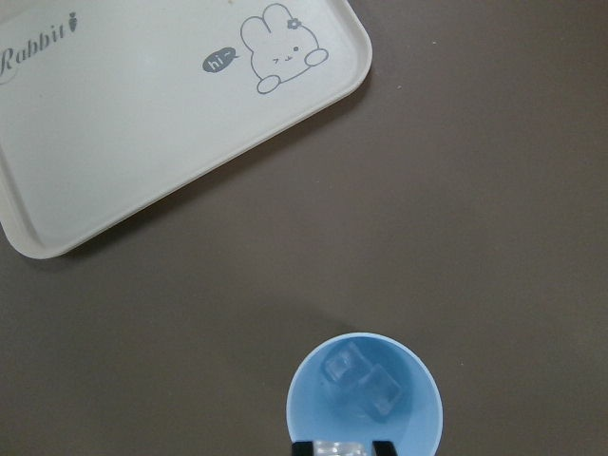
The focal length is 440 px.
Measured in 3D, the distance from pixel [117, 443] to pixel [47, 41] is 12.6 inches.
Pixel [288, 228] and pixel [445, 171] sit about 4.6 inches from each other.
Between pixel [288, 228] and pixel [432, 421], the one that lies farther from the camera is pixel [288, 228].
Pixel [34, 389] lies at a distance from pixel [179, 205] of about 6.7 inches.
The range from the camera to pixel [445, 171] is 12.1 inches.
